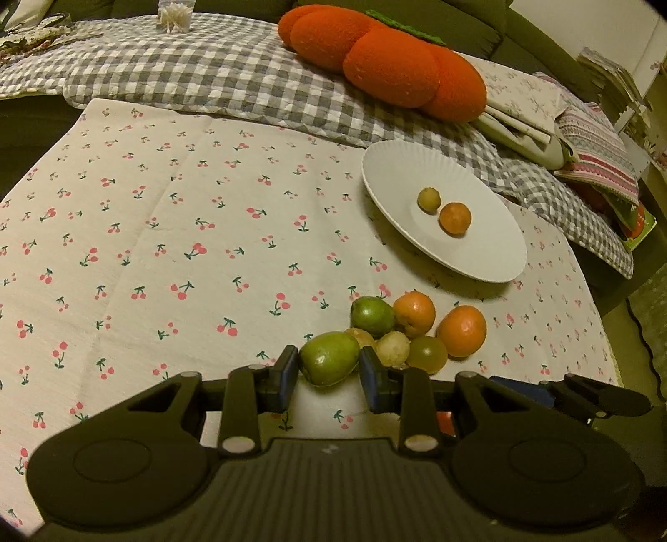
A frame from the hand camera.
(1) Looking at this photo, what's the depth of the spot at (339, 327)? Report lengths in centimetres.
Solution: 22.3 centimetres from the camera.
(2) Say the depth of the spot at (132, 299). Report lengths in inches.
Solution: Maybe 7.2 inches.
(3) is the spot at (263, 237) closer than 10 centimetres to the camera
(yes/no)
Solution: no
